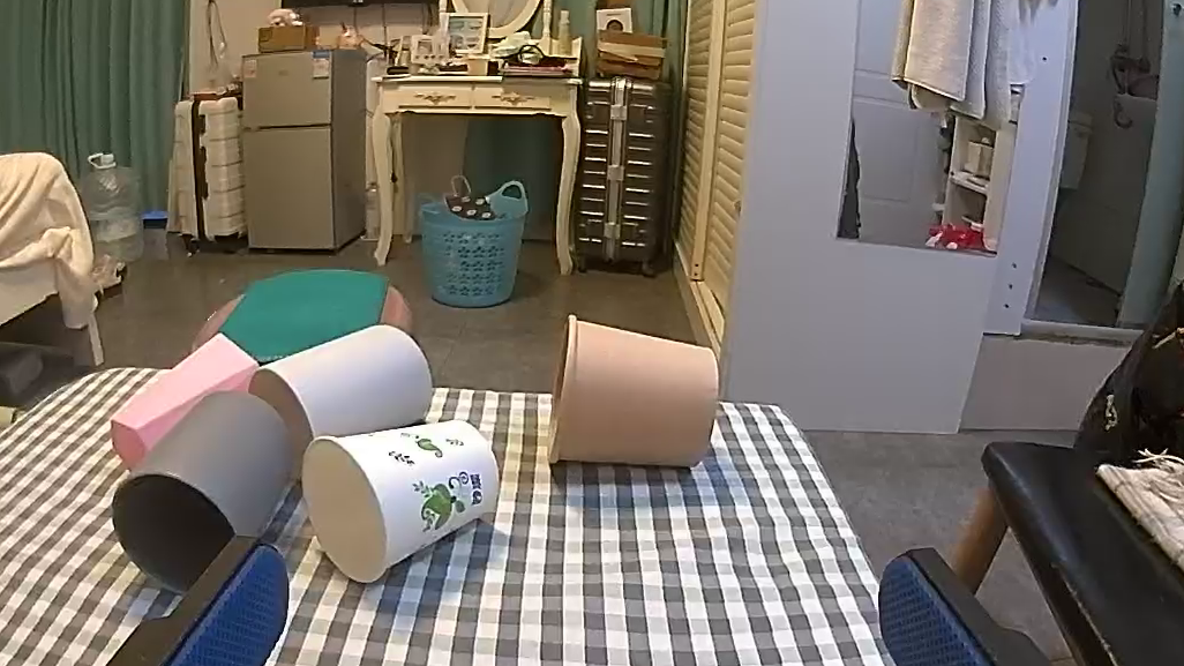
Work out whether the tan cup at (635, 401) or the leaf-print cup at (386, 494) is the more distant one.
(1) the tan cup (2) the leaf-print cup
(1) the tan cup
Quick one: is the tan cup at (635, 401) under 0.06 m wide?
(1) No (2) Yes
(1) No
